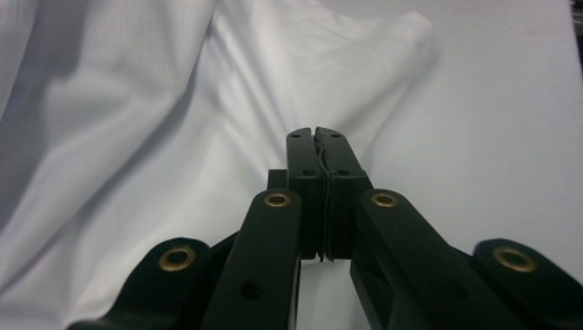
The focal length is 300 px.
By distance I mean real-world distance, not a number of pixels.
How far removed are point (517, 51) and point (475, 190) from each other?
0.250 ft

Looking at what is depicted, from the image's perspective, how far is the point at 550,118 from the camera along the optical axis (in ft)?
0.405

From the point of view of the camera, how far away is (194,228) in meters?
0.102

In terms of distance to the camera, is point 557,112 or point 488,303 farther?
point 557,112

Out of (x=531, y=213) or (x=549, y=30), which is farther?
(x=549, y=30)

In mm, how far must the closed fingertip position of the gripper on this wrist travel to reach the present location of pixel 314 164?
26

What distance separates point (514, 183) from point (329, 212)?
0.272ft

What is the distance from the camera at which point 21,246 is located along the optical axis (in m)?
0.103

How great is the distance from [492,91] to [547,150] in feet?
0.108

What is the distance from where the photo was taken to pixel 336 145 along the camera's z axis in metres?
0.093

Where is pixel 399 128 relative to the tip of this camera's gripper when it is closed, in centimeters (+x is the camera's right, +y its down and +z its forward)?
(3.4, -1.7, 1.1)

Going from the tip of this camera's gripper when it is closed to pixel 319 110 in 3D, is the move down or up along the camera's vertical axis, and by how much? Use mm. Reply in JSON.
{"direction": "up", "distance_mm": 22}

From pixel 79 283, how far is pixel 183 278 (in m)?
0.070

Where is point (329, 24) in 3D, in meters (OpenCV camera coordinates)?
(0.017, -0.063, 0.132)

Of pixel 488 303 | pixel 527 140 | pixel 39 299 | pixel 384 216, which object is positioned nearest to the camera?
pixel 488 303

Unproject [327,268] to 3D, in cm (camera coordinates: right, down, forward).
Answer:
(1.3, 3.7, 10.6)

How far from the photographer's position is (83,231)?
0.106 m

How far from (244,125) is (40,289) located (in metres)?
0.088

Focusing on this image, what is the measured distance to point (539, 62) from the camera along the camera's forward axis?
0.135m

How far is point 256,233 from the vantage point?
0.213 ft

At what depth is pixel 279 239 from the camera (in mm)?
63

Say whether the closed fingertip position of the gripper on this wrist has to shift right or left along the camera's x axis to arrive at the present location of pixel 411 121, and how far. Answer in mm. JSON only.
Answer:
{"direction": "right", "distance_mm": 40}

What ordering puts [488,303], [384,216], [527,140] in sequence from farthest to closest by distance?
[527,140]
[384,216]
[488,303]

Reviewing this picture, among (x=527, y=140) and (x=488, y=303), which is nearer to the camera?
(x=488, y=303)

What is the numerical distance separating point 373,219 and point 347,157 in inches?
0.98

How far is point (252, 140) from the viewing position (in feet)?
0.372

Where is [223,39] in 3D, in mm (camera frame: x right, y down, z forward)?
(-30, -56, 131)
